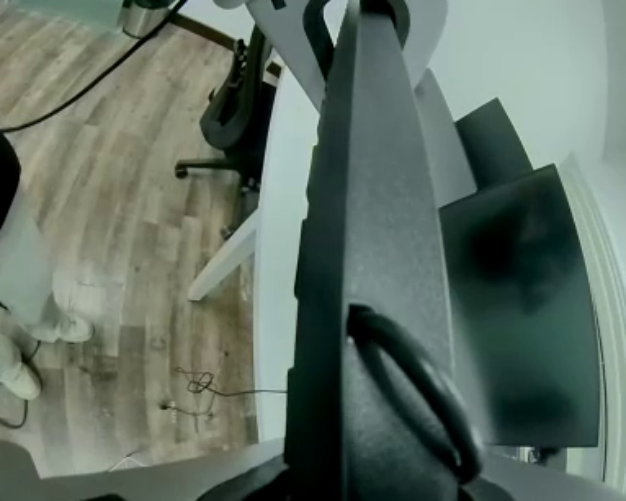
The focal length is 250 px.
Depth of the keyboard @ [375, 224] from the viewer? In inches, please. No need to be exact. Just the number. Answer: 3
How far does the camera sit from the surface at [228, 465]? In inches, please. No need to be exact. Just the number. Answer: 2
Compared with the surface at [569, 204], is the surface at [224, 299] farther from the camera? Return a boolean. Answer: true
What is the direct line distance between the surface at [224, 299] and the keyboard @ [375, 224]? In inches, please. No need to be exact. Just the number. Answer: 46
